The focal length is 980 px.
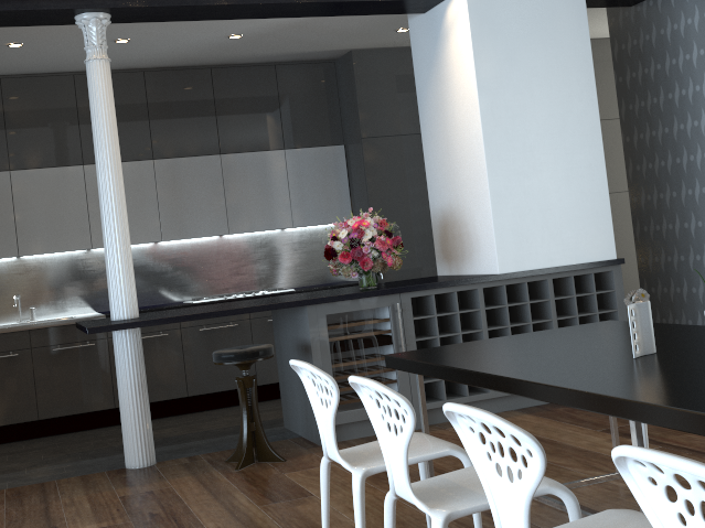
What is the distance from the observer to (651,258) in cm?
798

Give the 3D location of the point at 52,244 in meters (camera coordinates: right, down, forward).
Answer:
(-2.53, -0.17, 8.20)

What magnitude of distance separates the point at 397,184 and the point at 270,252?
54.6 inches

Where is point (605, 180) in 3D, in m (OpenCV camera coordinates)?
(1.78, -0.59, 6.90)

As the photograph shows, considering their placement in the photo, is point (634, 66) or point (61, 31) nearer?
point (61, 31)

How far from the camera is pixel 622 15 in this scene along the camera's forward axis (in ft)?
26.0

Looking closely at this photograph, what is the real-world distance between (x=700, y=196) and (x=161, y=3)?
4157 mm

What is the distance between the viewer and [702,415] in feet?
7.97

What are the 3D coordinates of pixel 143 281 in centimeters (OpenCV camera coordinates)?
(-188, 16, 882)

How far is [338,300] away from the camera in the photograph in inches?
244

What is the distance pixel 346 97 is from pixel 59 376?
3.52 m

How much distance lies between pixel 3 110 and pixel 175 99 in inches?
57.1

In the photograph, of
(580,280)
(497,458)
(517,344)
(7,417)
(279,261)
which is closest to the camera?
(497,458)

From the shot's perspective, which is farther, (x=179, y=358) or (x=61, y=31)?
(x=179, y=358)

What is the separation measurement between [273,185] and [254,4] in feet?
8.74

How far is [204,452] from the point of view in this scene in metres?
6.45

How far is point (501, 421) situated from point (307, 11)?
506 cm

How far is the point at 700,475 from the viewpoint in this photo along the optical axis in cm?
157

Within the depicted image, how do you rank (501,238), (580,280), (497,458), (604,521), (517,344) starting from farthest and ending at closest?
(580,280) > (501,238) > (517,344) > (604,521) > (497,458)

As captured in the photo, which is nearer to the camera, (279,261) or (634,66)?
(634,66)

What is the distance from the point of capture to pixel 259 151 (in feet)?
29.0

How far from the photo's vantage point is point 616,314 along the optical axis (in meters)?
6.98

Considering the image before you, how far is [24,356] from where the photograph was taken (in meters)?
7.72
